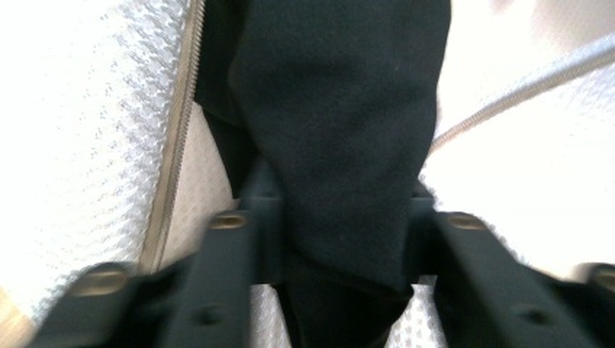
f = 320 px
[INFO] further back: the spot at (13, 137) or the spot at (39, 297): spot at (13, 137)
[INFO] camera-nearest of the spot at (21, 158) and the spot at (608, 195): spot at (21, 158)
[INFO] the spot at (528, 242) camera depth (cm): 13.6
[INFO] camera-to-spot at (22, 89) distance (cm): 12.6
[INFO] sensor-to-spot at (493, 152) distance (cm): 14.6
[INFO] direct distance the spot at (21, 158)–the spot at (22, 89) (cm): 2.9
